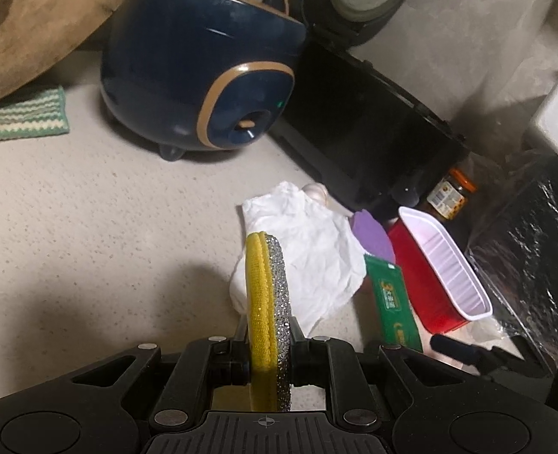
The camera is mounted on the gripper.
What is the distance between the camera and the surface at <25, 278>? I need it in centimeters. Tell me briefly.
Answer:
From where the picture was taken, the surface at <25, 278> is about 17.0 cm away.
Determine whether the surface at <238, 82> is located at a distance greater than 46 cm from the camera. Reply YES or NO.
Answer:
NO
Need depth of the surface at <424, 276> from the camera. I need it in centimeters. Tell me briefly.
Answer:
Looking through the camera, the surface at <424, 276> is about 34.7 cm away.
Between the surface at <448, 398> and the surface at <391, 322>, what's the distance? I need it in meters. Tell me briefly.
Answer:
The distance from the surface at <448, 398> to the surface at <391, 322> is 0.218 m.
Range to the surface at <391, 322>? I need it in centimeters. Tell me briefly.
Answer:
The surface at <391, 322> is at a depth of 26.4 cm.
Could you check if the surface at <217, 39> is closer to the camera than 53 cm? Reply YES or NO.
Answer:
YES
